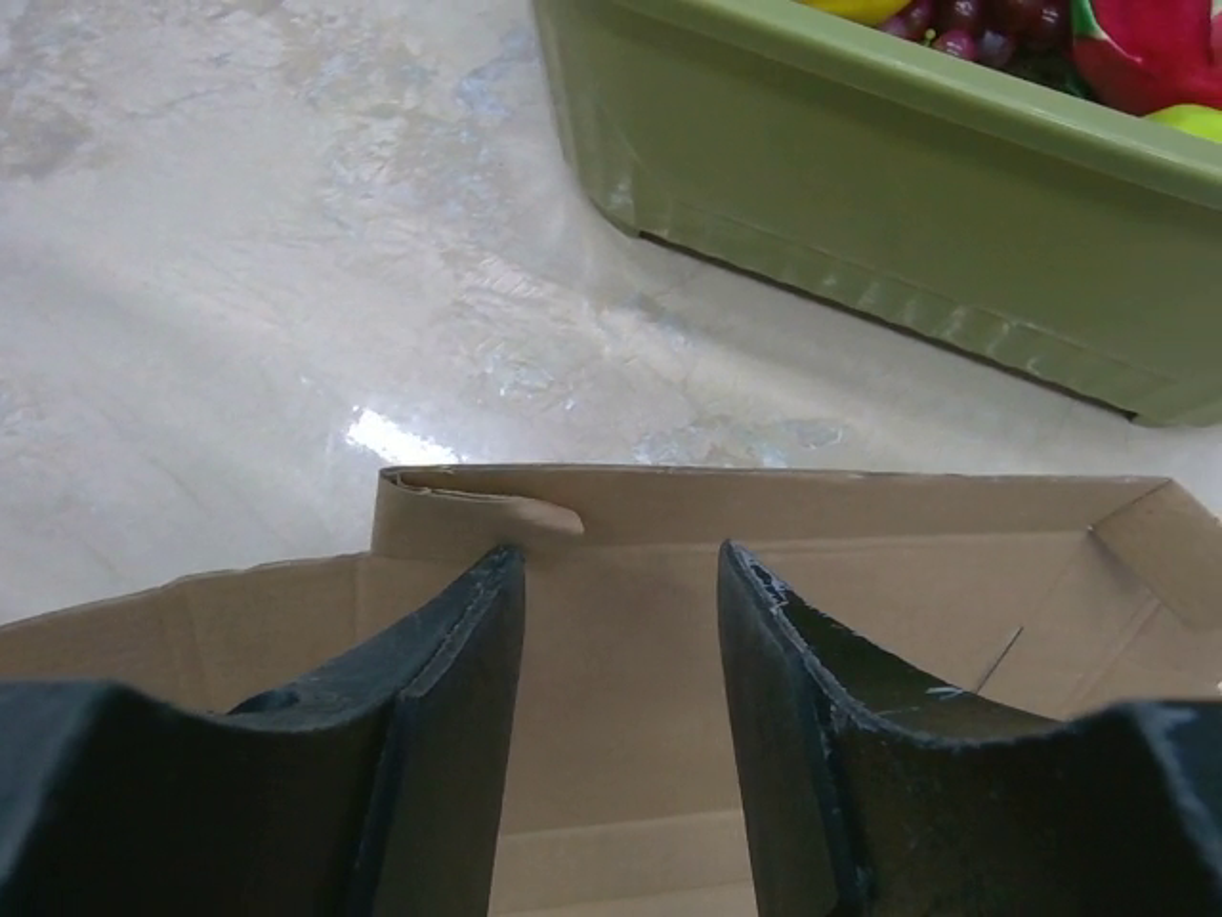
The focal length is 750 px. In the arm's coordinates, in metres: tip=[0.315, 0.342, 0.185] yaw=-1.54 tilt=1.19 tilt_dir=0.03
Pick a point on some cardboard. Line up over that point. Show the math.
Cardboard: at (638, 778)
Spot straight below the gripper: (622, 591)
Offset right in the picture ≈ 0.005 m
Offset up in the picture ≈ -0.048 m
Picture right, in the arm's axes = (cos(yaw), sin(yaw)) = (cos(-1.54), sin(-1.54)) = (0.031, -1.000)
Picture up, in the arm's axes = (-sin(yaw), cos(yaw)) = (1.000, 0.031)
Move = offset right · picture right + offset up · picture up = 0.005 · (0.031, -1.000) + (-0.048) · (1.000, 0.031) = (-0.048, -0.006) m
New position = tip + move = (0.315, 0.342) + (-0.048, -0.006) = (0.267, 0.336) m
Length of the move = √((-0.048)² + (-0.006)²) = 0.048 m
Lined up before the move (within 0.02 m)? 0.048 ≥ 0.02, so no
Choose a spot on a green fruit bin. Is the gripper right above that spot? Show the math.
Green fruit bin: at (1016, 220)
Spot straight below the gripper: (622, 591)
Offset right in the picture ≈ 0.119 m
Offset up in the picture ≈ 0.111 m
Picture right, in the arm's axes = (cos(yaw), sin(yaw)) = (cos(-1.54), sin(-1.54)) = (0.031, -1.000)
Picture up, in the arm's axes = (-sin(yaw), cos(yaw)) = (1.000, 0.031)
Move = offset right · picture right + offset up · picture up = 0.119 · (0.031, -1.000) + 0.111 · (1.000, 0.031) = (0.115, -0.116) m
New position = tip + move = (0.315, 0.342) + (0.115, -0.116) = (0.430, 0.226) m
Length of the move = √(0.115² + (-0.116)²) = 0.163 m
Lined up (within 0.02 m)? 0.163 ≥ 0.02, so no
